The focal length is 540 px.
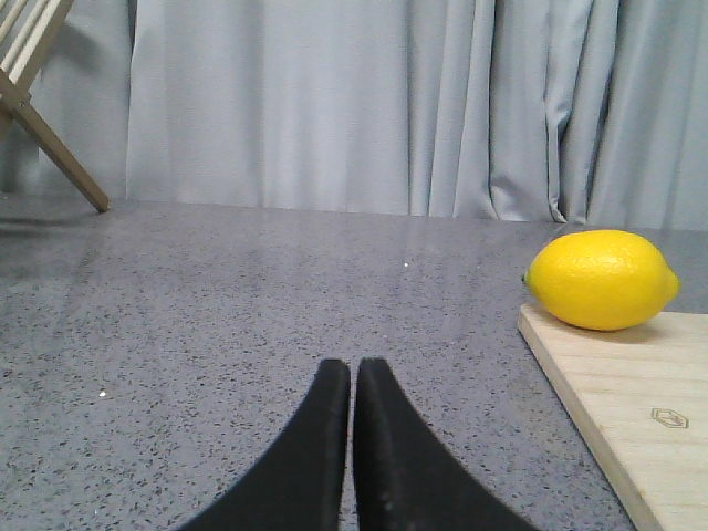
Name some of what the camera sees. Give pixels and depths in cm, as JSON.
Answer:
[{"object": "wooden rack leg", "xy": [50, 133], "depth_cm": 54.4}]

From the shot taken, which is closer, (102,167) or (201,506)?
(201,506)

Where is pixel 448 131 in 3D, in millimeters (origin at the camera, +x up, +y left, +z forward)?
(142, -119, 690)

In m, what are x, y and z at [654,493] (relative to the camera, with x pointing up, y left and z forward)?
(-0.103, -0.123, 0.225)

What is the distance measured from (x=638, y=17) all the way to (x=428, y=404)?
57.1 centimetres

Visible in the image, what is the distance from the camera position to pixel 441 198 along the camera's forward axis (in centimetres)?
72.2

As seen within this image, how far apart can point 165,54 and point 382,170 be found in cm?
29.9

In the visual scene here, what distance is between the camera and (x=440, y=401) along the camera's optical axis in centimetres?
31.4

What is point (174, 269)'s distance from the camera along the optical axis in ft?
1.627

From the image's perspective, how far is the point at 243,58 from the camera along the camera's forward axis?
2.228ft

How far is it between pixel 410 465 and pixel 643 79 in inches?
28.48

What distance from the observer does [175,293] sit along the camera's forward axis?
0.443m

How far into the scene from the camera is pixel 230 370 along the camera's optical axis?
33.6cm

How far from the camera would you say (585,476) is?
260 millimetres

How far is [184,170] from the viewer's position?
71.3cm

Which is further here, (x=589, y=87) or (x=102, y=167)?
(x=102, y=167)

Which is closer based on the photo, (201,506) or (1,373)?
(201,506)

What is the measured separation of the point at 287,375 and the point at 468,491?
10.78 inches
